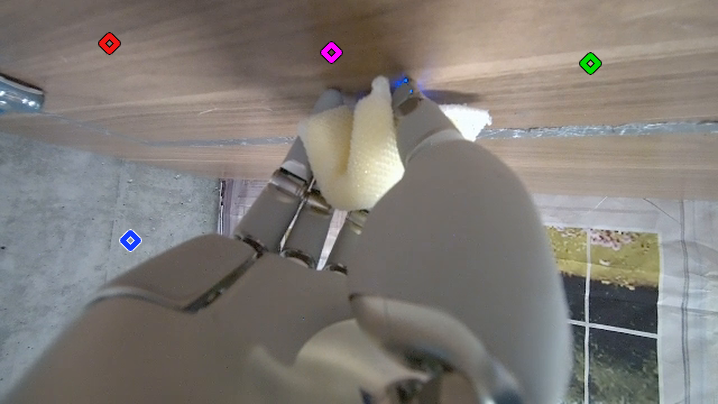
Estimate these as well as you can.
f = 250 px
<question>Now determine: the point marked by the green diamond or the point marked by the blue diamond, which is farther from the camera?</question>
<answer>the point marked by the blue diamond</answer>
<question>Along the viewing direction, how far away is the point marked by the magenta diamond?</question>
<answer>approx. 0.111 m</answer>
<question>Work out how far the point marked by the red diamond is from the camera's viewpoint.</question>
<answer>approx. 0.121 m</answer>
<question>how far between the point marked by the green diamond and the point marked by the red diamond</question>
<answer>approx. 0.218 m</answer>
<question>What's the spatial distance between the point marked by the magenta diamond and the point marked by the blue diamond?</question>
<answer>approx. 0.565 m</answer>
